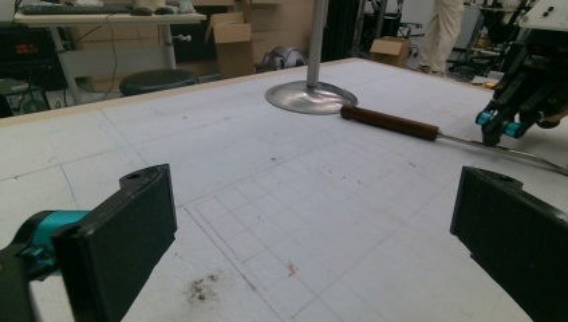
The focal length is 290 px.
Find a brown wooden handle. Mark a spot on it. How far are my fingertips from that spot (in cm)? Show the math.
Where the fingertips would meet: at (308, 180), depth ≈ 11.4 cm
Brown wooden handle: at (425, 130), depth ≈ 36.2 cm
Ahead = object depth - fingertip depth = 36.2 - 11.4 = 24.8 cm
Right of the fingertips ≈ 16.6 cm
Down from the fingertips ≈ -4.5 cm
Distance = √(ahead² + right² + down²) = √(24.8² + 16.6² + (-4.5)²) = 30.2 cm
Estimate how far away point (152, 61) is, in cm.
182.7
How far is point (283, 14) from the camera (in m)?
2.777
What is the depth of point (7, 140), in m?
0.315
